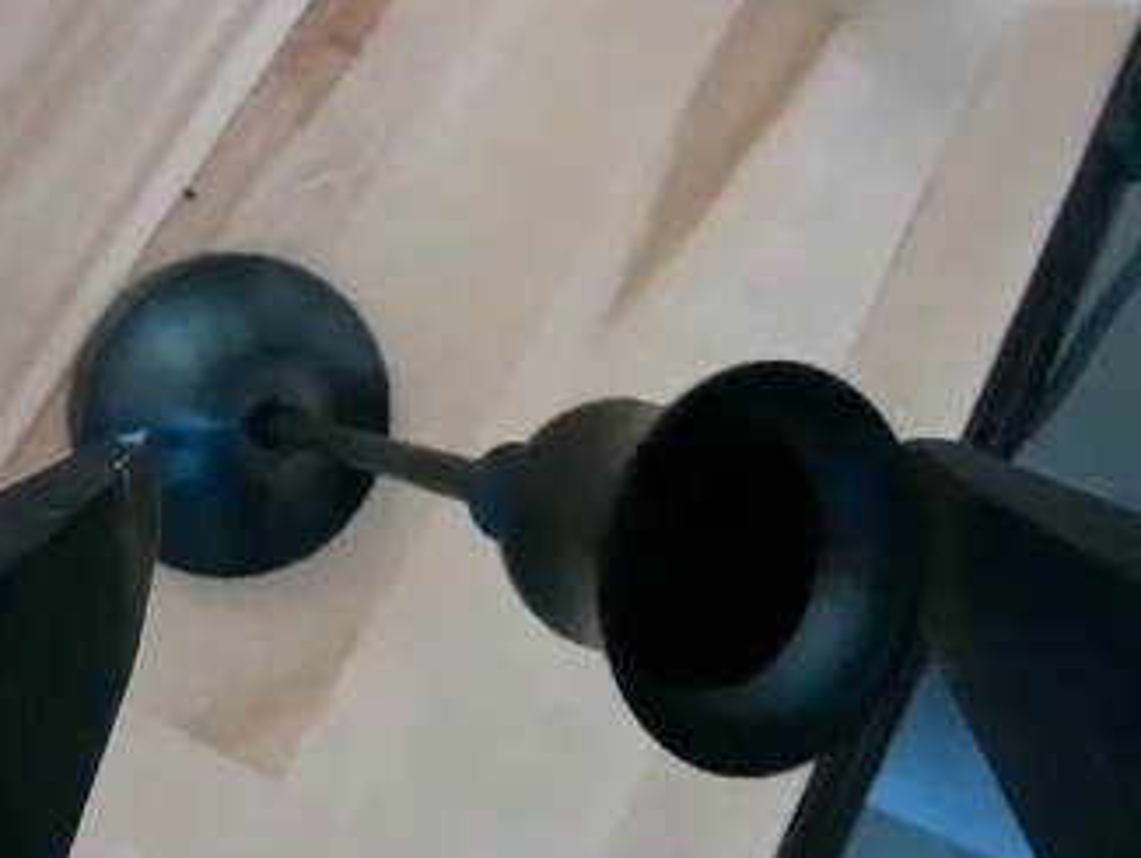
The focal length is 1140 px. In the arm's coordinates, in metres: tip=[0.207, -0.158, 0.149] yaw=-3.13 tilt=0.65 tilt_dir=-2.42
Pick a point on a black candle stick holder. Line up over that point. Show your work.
Black candle stick holder: at (698, 520)
Where the gripper would land: (524, 499)
Gap right in the picture ≈ 0.010 m
Gap up in the picture ≈ -0.001 m
Picture right, in the arm's axes = (cos(yaw), sin(yaw)) = (cos(-3.13), sin(-3.13)) = (-1.000, -0.012)
Picture up, in the arm's axes = (-sin(yaw), cos(yaw)) = (0.012, -1.000)
Move = gap right × picture right + gap up × picture up = 0.010 × (-1.000, -0.012) + (-0.001) × (0.012, -1.000) = (-0.010, 0.001) m
New position = tip + move = (0.207, -0.158) + (-0.010, 0.001) = (0.197, -0.157) m
Distance to move = √((-0.010)² + 0.001²) = 0.010 m
Lined up to begin with (within 0.02 m)? 0.010 < 0.02, so yes
